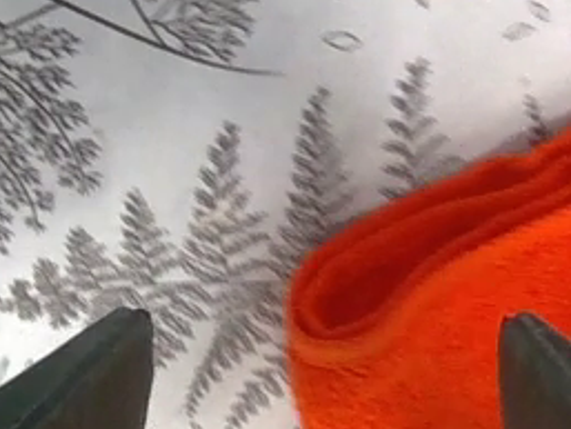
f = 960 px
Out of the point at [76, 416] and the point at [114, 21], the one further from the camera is the point at [114, 21].
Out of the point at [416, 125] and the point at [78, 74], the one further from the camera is the point at [416, 125].
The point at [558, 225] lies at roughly 7.6 inches from the camera.
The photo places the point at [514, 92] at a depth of 7.4 inches.
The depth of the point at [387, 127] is 7.2 inches.
